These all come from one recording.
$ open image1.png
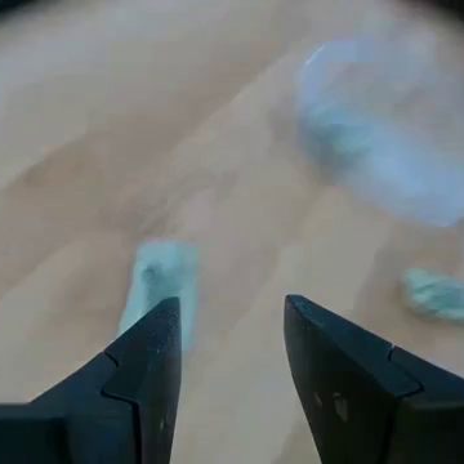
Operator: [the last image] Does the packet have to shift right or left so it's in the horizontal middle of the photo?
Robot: Right
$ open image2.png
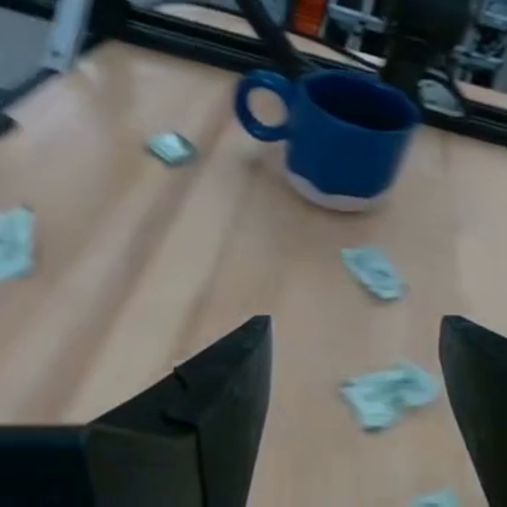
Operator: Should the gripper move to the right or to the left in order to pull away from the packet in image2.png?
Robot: Left
